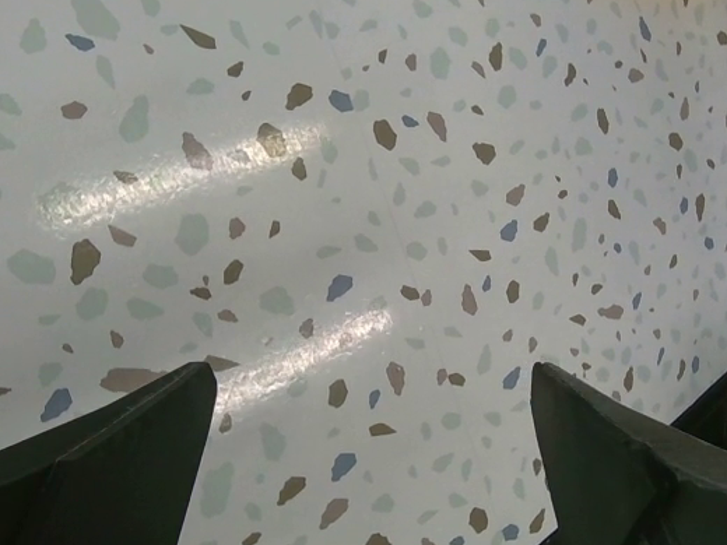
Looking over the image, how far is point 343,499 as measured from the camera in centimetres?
31.3

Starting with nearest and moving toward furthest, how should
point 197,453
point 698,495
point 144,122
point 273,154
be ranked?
point 698,495, point 197,453, point 144,122, point 273,154

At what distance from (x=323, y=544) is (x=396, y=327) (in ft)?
0.427

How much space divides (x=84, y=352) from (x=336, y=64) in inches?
7.92

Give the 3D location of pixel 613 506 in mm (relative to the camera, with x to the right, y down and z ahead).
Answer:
(43, 40, 90)

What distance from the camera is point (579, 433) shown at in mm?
107

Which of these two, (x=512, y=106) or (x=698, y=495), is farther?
(x=512, y=106)

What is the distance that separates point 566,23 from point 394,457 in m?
0.340

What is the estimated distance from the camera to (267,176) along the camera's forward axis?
29.7 cm

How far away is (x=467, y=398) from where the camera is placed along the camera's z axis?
35.5 centimetres

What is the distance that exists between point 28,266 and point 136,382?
0.069m

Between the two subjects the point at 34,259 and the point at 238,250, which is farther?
the point at 238,250

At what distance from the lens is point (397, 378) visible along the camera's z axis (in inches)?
13.03

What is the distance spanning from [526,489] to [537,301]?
0.135 metres

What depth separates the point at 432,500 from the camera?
0.340m

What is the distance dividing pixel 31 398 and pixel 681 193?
50.1 centimetres

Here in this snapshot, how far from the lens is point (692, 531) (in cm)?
6.6

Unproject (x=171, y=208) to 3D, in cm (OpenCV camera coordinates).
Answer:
(-9.4, -3.1, 27.4)

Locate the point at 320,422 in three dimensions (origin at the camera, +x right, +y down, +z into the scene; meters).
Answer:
(-0.024, 0.085, 0.307)

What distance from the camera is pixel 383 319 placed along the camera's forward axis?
1.073 feet

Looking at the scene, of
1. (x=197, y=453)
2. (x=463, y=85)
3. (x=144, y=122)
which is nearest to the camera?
(x=197, y=453)

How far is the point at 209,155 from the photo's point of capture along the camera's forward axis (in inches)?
11.13

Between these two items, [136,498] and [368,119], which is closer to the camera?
[136,498]
